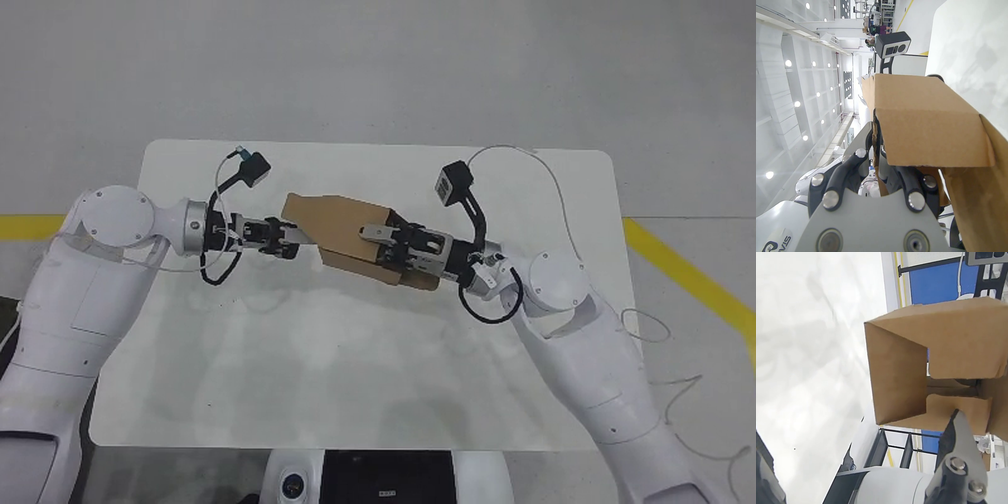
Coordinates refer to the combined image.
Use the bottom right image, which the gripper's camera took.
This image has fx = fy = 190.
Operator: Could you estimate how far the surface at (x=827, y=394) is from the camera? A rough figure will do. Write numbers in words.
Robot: thirty-seven centimetres
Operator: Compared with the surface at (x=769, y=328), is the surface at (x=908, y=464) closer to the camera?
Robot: no
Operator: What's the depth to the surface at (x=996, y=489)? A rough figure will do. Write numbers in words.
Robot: forty-one centimetres
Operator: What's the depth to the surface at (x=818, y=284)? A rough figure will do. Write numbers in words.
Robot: thirty-three centimetres
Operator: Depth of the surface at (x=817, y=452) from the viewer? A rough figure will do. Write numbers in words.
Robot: thirty-four centimetres
